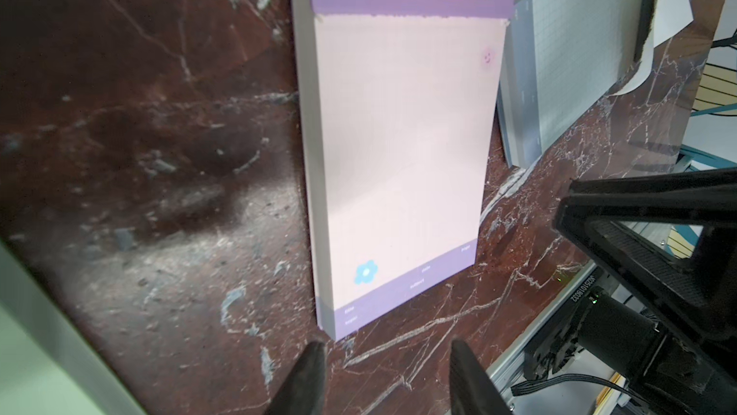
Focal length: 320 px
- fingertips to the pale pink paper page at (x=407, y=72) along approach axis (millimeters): 60
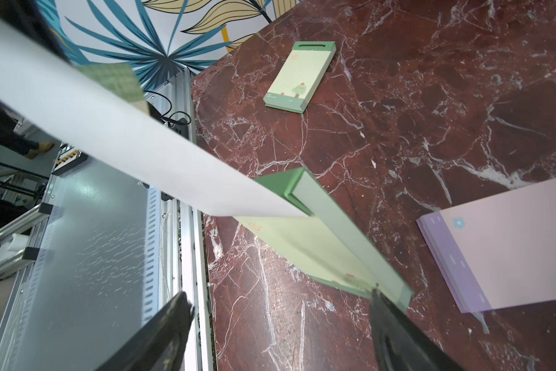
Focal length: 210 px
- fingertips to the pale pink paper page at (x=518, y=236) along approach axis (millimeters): 101
